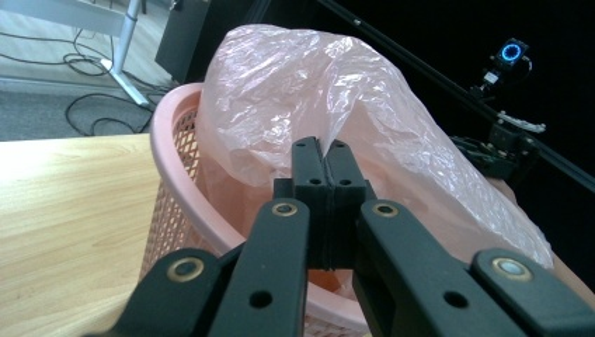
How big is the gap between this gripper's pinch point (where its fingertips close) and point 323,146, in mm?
16

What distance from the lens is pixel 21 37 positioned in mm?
1720

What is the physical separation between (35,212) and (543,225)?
1407 millimetres

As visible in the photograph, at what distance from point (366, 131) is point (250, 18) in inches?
63.33

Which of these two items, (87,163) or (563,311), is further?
(87,163)

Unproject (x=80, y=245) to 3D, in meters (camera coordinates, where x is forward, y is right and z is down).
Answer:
(0.366, -0.263, 0.093)

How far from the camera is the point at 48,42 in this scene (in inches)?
70.83

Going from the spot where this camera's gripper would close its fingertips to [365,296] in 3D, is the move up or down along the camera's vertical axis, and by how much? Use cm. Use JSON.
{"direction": "down", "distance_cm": 3.6}

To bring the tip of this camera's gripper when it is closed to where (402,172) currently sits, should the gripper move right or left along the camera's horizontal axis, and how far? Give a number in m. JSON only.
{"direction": "right", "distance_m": 0.046}

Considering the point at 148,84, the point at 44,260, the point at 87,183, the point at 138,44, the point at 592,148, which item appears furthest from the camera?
the point at 138,44

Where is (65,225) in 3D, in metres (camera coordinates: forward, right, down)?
(0.375, -0.288, 0.071)

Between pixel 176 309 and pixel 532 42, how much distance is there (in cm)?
137.2

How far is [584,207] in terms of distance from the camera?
101.6cm

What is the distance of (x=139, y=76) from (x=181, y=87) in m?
2.08

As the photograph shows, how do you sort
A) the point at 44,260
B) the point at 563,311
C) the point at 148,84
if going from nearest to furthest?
the point at 563,311 < the point at 44,260 < the point at 148,84

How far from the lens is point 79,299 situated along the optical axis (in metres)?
0.32

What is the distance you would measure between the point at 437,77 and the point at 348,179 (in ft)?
4.16

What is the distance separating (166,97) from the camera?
22.3cm

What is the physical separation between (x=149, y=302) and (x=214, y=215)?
10.4 centimetres

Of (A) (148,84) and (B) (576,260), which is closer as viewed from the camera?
(B) (576,260)

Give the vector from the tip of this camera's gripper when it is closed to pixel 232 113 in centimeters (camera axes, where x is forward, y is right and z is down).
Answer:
(6.5, -4.2, -2.7)

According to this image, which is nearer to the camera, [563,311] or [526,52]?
[563,311]

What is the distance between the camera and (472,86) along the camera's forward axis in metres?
1.16

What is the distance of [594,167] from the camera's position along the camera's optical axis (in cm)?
100.6

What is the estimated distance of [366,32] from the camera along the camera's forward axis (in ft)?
4.26

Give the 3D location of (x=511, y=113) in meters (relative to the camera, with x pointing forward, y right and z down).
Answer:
(1.106, 0.784, -0.203)

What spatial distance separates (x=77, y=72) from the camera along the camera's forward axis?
5.681ft
